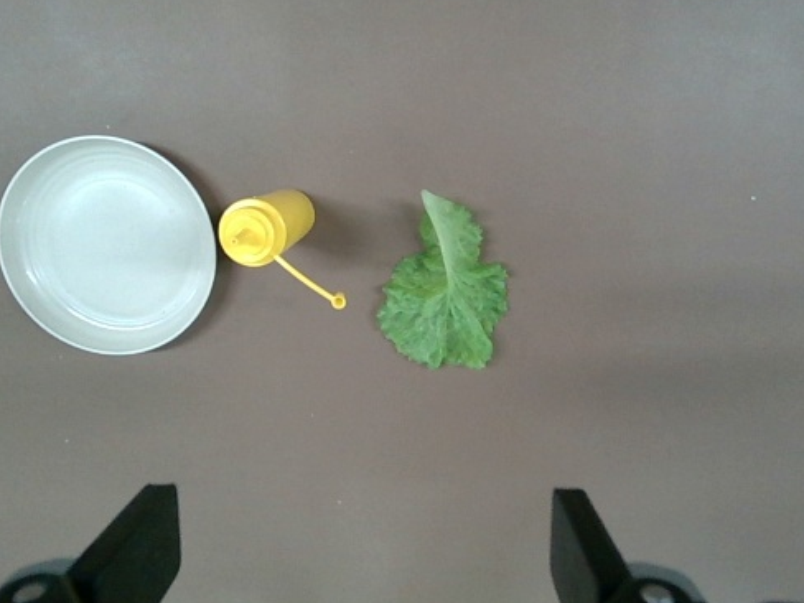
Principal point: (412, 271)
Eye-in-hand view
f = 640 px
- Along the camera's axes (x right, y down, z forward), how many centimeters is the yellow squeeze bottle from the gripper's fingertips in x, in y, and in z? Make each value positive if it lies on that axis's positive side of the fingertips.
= (-8.9, -9.0, 26.6)
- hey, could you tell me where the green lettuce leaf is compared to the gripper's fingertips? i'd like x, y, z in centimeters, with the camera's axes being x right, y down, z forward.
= (3.9, -2.6, 41.2)
